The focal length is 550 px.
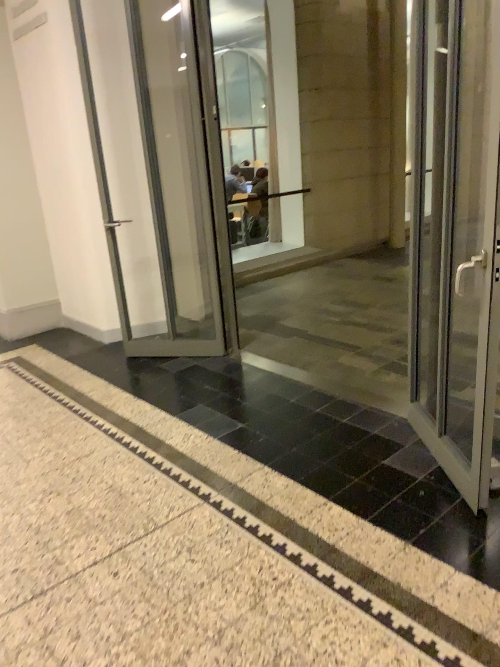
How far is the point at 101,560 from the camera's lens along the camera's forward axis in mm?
2152

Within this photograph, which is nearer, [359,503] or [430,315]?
[359,503]

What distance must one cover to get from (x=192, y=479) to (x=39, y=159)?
3.35 metres

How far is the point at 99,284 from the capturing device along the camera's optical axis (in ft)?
15.2

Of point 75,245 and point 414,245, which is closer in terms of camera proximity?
point 414,245

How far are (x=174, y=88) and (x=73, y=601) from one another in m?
4.08

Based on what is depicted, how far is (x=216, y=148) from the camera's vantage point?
3943 mm

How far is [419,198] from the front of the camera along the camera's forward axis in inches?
103

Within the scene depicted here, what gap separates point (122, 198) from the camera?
14.7ft

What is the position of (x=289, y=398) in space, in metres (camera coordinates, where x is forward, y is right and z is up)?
(3.40, 0.25, -0.45)

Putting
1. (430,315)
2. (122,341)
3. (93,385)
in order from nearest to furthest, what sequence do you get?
(430,315)
(93,385)
(122,341)

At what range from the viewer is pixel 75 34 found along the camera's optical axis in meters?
3.67

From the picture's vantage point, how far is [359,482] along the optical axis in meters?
2.51

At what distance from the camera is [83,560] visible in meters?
2.16

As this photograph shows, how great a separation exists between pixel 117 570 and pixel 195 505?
46 cm

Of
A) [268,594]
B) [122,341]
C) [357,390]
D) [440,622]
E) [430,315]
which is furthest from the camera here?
[122,341]

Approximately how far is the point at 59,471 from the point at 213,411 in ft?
3.07

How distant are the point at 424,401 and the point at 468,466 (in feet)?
1.85

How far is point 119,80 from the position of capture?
420 centimetres

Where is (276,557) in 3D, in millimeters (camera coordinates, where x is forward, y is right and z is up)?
(2088, 103, -878)

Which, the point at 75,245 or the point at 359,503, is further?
the point at 75,245

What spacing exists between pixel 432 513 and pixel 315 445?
0.73m

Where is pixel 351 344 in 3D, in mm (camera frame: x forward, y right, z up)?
(4230, 790, -136)
